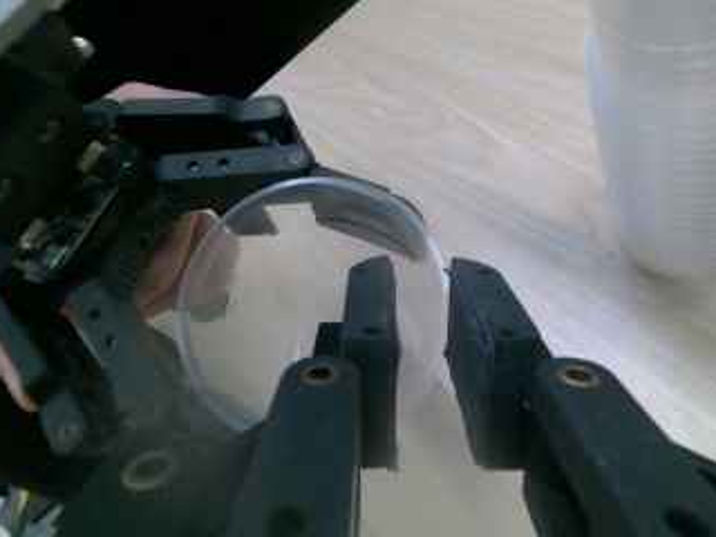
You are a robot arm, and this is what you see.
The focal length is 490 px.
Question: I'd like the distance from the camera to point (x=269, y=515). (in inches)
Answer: roughly 1.9 in

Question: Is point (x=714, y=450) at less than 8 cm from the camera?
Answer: no

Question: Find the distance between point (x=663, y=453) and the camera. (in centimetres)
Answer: roughly 5.4 cm

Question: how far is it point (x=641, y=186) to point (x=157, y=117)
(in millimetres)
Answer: roughly 165 mm

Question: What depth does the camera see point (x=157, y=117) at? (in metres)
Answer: roughly 0.156 m

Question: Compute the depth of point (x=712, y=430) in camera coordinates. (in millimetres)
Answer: roughly 160 mm

